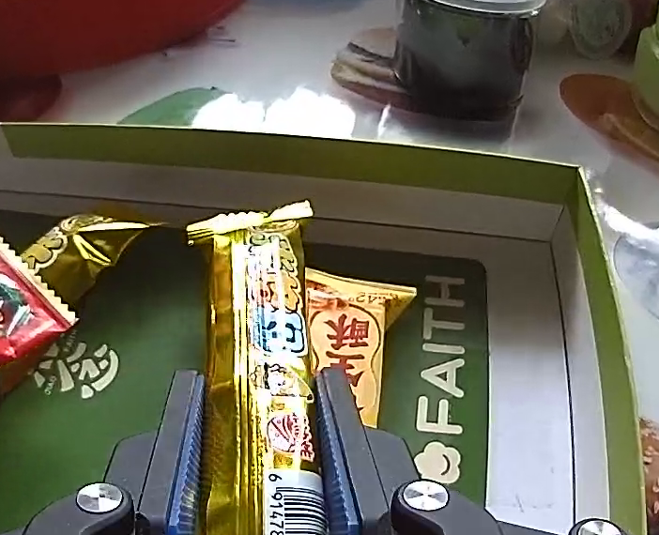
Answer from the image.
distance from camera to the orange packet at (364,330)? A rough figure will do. 15 cm
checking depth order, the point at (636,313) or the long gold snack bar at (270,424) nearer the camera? the long gold snack bar at (270,424)
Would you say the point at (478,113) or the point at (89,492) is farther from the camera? the point at (478,113)
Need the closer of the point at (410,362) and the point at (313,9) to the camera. the point at (410,362)
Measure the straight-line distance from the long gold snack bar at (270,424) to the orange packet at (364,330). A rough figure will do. 5 cm
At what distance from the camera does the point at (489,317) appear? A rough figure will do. 18 cm
